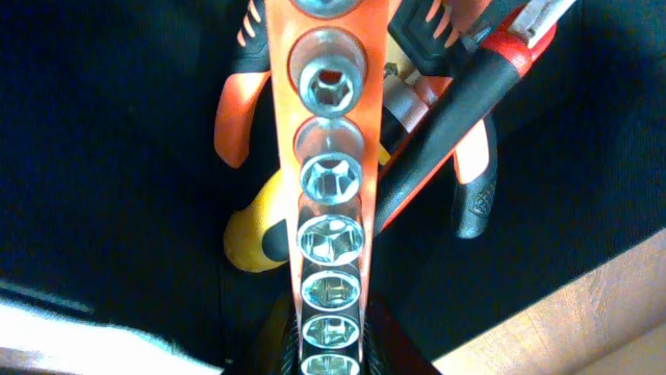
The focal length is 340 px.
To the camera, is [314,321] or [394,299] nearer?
[314,321]

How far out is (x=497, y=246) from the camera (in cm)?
15.1

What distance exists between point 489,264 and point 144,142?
0.147 m

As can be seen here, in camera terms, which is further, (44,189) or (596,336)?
(596,336)

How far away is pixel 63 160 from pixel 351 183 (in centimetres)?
7.5

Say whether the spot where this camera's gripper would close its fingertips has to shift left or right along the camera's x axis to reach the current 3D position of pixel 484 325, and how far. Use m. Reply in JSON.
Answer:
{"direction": "right", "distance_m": 0.061}

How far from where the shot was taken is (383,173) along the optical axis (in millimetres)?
100

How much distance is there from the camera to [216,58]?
0.114 meters

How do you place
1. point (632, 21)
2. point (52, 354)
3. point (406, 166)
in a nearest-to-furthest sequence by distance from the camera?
1. point (406, 166)
2. point (632, 21)
3. point (52, 354)

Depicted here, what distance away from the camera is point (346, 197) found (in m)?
0.068

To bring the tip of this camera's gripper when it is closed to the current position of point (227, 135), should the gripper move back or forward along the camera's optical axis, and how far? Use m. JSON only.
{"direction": "forward", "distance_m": 0.018}

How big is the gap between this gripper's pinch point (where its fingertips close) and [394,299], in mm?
72

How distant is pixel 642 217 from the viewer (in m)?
0.130

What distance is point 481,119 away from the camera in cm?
8.7

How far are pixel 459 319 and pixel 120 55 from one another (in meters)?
0.157

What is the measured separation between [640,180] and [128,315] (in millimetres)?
187

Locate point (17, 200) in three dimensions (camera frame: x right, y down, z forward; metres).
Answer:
(-0.068, 0.003, 0.072)

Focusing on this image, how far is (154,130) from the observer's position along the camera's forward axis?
0.396 ft

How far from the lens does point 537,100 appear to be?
17.1 cm

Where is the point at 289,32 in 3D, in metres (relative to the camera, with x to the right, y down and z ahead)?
(-0.008, -0.026, 0.057)

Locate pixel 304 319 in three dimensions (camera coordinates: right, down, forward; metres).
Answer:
(-0.007, 0.030, 0.078)

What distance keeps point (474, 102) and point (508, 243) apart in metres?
0.091

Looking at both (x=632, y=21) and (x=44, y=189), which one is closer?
(x=44, y=189)

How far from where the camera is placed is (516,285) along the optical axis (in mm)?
138

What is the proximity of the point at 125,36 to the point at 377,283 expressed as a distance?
0.470ft

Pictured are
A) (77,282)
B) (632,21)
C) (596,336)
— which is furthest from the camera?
(596,336)

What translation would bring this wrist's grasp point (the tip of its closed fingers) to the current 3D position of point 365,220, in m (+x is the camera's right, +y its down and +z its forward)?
(0.008, -0.026, -0.018)
